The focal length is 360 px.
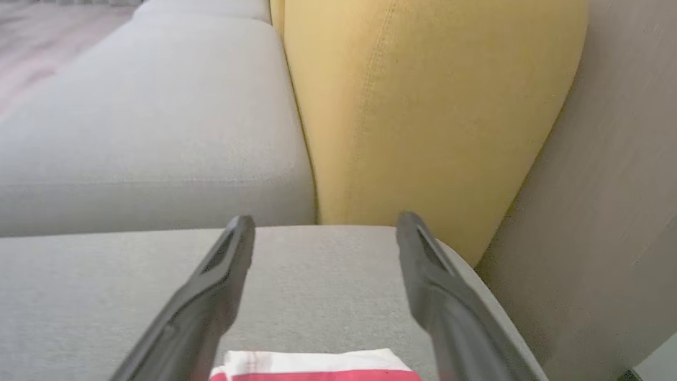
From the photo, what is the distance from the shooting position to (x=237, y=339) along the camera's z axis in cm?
28.5

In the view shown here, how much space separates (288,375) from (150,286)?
0.175 meters

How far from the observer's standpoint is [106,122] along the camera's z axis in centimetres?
58.2

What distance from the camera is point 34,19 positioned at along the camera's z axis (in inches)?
96.06

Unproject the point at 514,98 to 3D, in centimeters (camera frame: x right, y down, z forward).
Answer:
(22.4, -11.7, 46.3)

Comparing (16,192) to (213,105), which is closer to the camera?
(16,192)

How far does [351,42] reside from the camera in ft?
1.489

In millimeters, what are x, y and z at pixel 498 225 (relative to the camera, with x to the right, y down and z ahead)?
(277, 61, 626)

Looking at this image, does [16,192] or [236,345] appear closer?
[236,345]

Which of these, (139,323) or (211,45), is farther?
(211,45)

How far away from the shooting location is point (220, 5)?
5.052 feet

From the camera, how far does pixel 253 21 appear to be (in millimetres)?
1361

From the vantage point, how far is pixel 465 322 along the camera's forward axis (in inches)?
2.86

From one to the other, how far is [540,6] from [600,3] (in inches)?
4.70

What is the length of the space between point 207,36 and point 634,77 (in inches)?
41.44

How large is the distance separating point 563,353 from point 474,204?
290mm

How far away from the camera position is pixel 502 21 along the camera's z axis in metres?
0.408

